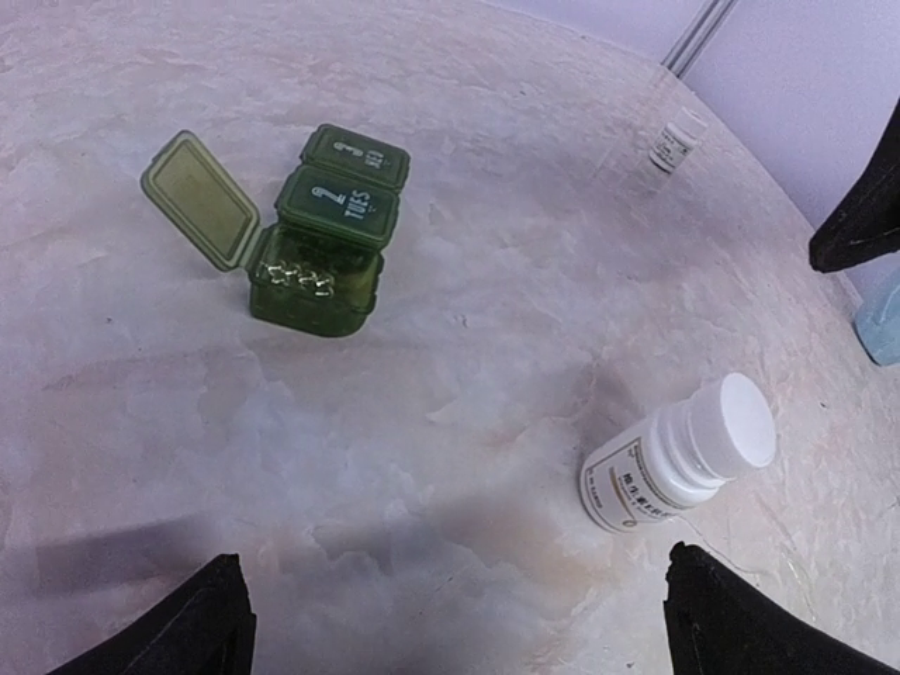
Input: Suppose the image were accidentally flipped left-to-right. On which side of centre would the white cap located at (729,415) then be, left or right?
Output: left
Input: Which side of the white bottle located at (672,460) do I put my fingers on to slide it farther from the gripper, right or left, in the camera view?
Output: left
